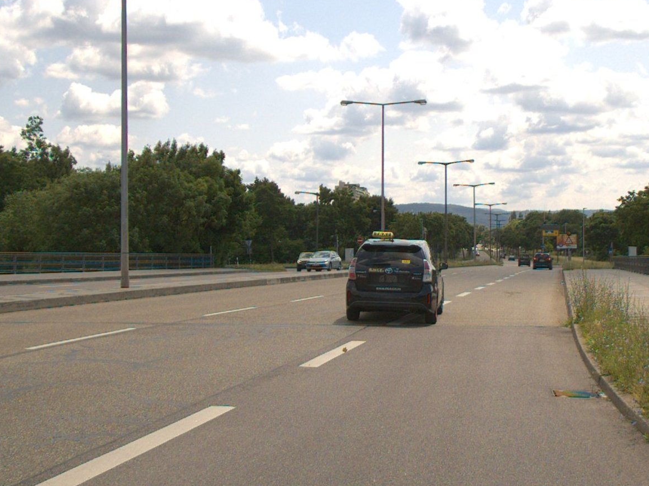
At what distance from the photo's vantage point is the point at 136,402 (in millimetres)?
8632

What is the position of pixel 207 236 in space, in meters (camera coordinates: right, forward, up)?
(-9.25, 71.79, 0.51)

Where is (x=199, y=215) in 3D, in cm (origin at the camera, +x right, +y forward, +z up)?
(-1061, 7661, 219)

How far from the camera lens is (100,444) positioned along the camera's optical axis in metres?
6.80

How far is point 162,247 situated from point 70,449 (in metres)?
65.2

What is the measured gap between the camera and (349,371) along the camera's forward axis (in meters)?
10.8

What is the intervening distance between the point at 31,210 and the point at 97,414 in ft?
233

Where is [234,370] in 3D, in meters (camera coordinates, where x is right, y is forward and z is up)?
(-1.07, 10.70, -1.44)

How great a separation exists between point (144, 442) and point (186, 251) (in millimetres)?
62871

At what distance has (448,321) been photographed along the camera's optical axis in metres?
17.6

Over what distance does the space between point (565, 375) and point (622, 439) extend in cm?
347

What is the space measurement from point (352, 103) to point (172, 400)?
5032 centimetres

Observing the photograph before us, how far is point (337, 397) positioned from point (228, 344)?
4.41 meters

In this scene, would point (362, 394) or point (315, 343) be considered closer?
point (362, 394)

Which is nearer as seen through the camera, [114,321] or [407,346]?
[407,346]

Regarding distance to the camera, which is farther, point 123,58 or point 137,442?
point 123,58

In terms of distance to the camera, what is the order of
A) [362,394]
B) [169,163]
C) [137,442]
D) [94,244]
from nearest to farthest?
[137,442], [362,394], [94,244], [169,163]

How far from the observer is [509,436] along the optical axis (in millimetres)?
7238

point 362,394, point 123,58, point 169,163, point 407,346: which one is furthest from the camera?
point 169,163

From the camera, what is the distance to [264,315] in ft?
59.5

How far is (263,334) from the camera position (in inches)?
576

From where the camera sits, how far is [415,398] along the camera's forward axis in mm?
9050

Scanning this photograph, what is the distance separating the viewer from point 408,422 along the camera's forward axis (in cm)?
771
